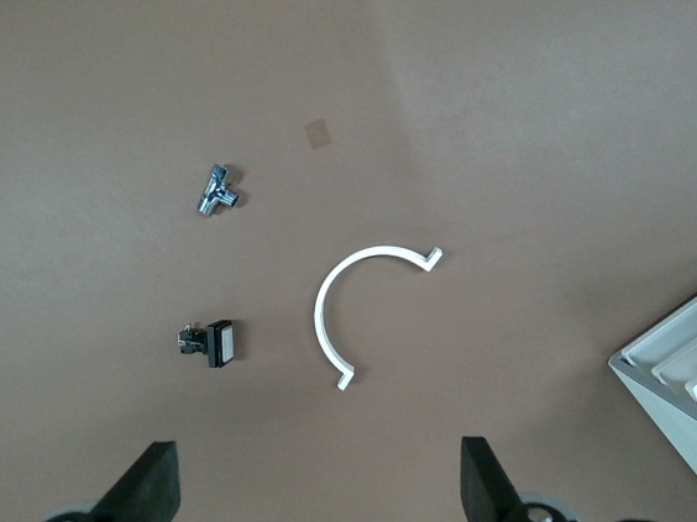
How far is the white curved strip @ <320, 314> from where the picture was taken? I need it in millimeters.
553 millimeters from the camera.

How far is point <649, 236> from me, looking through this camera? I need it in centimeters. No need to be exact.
It's 54 centimeters away.

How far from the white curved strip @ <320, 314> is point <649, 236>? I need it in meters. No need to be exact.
About 0.39 meters, straight-line.

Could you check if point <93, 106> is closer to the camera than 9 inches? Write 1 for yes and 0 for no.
0

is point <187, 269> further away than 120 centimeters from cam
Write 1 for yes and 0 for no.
0

